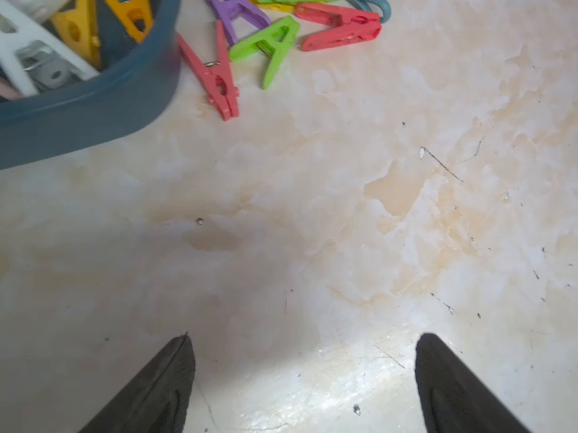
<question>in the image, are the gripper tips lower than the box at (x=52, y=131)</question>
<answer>Yes</answer>
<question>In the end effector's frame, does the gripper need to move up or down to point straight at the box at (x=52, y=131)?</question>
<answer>Up</answer>
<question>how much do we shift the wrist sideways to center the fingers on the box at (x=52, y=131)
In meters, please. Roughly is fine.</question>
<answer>Left: 0.10 m</answer>
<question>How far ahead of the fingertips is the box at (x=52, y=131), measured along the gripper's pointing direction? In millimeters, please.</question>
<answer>~54 mm</answer>
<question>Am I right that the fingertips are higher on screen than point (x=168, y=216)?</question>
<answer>No</answer>
